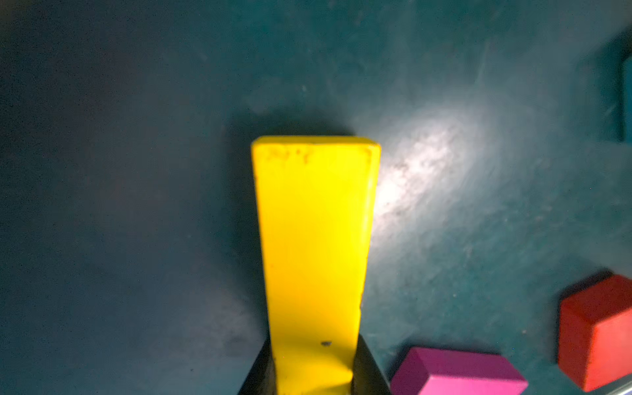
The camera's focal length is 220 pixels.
Operator: What is the separation between the fingertips and the yellow block located at (x=314, y=174)?
Robot: Roughly 2.8in.
